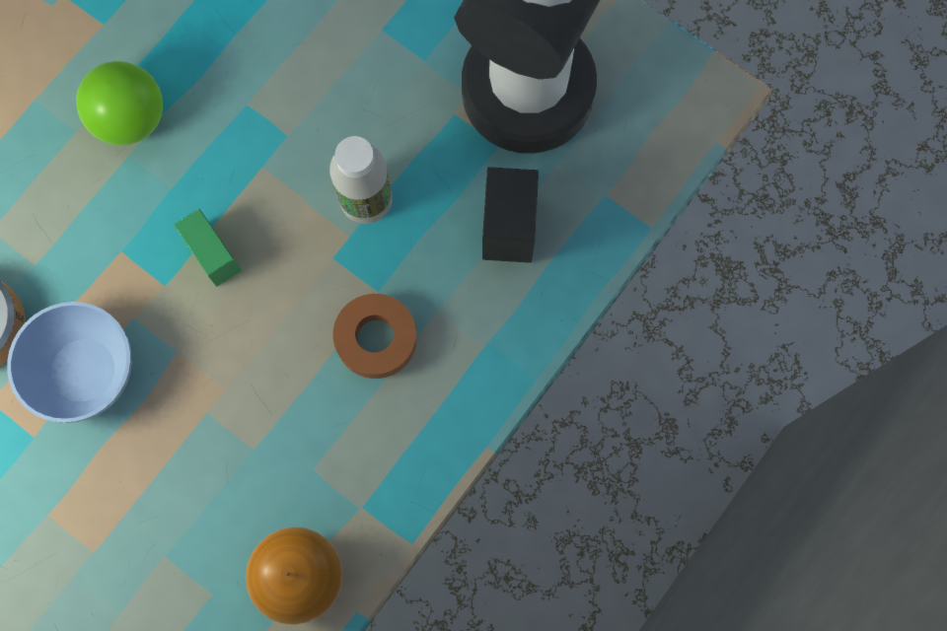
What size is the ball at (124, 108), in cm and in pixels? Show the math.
Actual size ~ 6.9 cm
Edge pixels: (89, 72), (150, 134)
Size in the image = sqrt((150 - 89)**2 + (134 - 72)**2) = 87 px
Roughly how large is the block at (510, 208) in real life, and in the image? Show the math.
Actual size ~ 7.9 cm
Edge pixels: (507, 260), (513, 168)
Size in the image = sqrt((513 - 507)**2 + (260 - 168)**2) = 92 px
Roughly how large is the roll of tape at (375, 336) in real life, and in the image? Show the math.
Actual size ~ 7.2 cm
Edge pixels: (356, 298), (394, 374)
Size in the image = sqrt((394 - 356)**2 + (374 - 298)**2) = 85 px
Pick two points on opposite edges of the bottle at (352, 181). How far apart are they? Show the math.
Actual size ~ 4.4 cm
Edge pixels: (334, 188), (387, 171)
Size in the image = sqrt((387 - 334)**2 + (188 - 171)**2) = 56 px
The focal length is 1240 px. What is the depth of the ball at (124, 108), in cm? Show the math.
Distance from the camera = focal length * actual size / size in the image = 1240 * 6.9 / 87 = 98.3 cm
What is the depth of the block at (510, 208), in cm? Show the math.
Distance from the camera = focal length * actual size / size in the image = 1240 * 7.9 / 92 = 106.5 cm
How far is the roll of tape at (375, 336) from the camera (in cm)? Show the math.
Distance from the camera = focal length * actual size / size in the image = 1240 * 7.2 / 85 = 105.0 cm
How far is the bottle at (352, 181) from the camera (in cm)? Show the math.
Distance from the camera = focal length * actual size / size in the image = 1240 * 4.4 / 56 = 97.4 cm
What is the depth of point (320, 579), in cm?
94.1
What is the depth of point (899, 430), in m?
1.153
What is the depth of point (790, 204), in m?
2.072
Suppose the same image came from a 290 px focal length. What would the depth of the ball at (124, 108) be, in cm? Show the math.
Distance from the camera = focal length * actual size / size in the image = 290 * 6.9 / 87 = 23.0 cm
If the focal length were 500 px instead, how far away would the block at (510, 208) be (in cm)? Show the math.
Distance from the camera = focal length * actual size / size in the image = 500 * 7.9 / 92 = 42.9 cm
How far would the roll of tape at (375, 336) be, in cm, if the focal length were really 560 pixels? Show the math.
Distance from the camera = focal length * actual size / size in the image = 560 * 7.2 / 85 = 47.4 cm
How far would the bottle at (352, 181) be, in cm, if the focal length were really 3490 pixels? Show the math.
Distance from the camera = focal length * actual size / size in the image = 3490 * 4.4 / 56 = 274.2 cm
